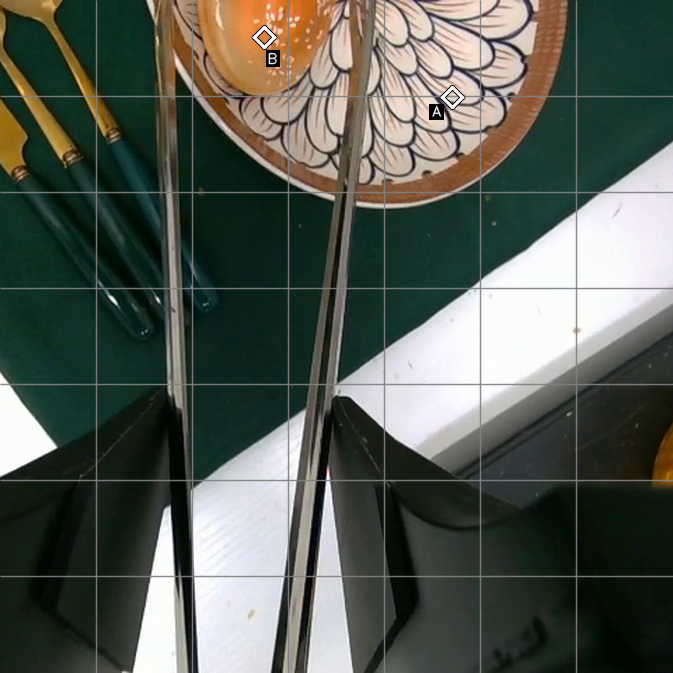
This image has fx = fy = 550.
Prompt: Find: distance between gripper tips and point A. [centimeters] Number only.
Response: 21.1

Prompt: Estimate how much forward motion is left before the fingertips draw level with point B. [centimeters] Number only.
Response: 13.8

